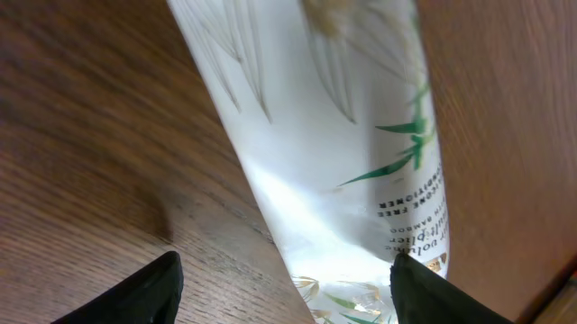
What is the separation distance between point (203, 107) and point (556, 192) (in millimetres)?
260

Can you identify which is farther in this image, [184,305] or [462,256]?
[462,256]

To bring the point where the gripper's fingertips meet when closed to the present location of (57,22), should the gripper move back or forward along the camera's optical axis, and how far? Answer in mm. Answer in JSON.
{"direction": "back", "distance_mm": 22}

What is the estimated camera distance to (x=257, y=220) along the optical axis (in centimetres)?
11.4

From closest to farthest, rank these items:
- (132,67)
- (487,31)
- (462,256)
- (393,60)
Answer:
(132,67)
(393,60)
(487,31)
(462,256)

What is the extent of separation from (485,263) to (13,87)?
261 mm

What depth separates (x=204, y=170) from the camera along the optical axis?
0.100m

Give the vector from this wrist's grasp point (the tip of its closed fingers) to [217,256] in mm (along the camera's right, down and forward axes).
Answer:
(-26, 2, 17)

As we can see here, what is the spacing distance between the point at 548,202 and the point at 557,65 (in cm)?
10.5

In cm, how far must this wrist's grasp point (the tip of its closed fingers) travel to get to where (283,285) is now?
4.2

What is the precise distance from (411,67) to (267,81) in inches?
2.31

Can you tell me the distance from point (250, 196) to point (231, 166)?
0.015 metres

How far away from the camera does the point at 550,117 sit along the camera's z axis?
0.179m

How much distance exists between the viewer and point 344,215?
0.111 meters

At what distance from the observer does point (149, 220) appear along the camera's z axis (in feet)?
0.318

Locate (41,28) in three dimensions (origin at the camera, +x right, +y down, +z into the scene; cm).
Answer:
(-6.0, -3.3, 7.1)

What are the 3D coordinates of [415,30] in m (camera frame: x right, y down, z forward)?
(0.050, -0.051, 0.112)

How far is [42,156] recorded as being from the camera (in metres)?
0.080

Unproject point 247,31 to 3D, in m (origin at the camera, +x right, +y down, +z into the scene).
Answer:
(-0.011, -0.038, 0.086)

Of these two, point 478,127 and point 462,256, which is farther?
point 462,256

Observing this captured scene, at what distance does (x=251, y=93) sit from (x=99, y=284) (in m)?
0.082

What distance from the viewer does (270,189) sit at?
106 mm

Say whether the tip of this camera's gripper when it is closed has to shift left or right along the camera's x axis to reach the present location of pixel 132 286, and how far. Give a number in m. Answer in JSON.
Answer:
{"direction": "left", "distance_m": 0.036}

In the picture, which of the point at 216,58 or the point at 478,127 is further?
the point at 478,127

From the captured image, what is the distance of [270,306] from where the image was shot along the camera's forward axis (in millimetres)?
131

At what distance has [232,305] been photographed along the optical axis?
123mm

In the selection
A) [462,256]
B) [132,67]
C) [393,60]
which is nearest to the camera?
[132,67]
